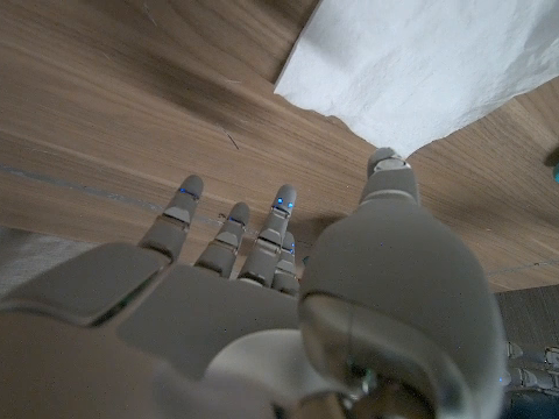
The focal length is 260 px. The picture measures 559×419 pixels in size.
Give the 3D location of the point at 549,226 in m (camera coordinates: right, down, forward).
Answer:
(0.407, 0.024, 0.376)

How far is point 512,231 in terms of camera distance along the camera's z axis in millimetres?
397

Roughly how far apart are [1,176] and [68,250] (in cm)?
23.3

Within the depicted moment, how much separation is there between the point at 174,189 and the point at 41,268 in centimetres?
37.6

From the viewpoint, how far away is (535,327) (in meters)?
1.414

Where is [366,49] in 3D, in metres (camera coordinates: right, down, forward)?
(0.059, -0.099, 0.175)

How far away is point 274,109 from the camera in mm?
228

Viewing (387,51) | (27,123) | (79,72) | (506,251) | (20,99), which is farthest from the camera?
(506,251)

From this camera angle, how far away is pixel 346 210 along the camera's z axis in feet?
1.217

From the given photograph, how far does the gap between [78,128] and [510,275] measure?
857mm

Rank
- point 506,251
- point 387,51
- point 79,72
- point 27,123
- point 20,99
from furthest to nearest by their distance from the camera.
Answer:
1. point 506,251
2. point 27,123
3. point 20,99
4. point 79,72
5. point 387,51

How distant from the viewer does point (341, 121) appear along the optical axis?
0.233 m

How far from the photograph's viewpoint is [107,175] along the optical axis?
33.4 centimetres

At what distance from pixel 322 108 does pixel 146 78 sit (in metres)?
0.141

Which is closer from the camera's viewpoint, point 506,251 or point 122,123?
point 122,123

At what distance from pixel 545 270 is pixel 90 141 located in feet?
2.831

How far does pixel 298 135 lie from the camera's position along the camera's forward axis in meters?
0.253

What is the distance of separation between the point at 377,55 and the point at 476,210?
0.283m

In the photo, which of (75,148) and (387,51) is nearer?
(387,51)

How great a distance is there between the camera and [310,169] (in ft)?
0.970

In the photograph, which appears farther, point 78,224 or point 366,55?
point 78,224

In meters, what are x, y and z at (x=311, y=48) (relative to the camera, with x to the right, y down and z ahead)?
(0.022, -0.099, 0.175)

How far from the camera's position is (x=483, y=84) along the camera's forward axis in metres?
0.192
